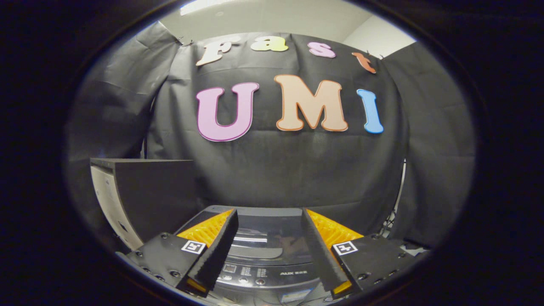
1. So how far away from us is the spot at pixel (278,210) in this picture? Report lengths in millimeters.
381 mm
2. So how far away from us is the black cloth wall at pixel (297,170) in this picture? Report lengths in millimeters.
393 mm
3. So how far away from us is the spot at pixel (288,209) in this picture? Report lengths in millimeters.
385 mm
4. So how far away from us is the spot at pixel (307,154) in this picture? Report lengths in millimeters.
392 mm
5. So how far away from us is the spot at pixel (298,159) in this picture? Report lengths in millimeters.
391 mm
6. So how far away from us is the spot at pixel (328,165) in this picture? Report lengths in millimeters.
397 mm
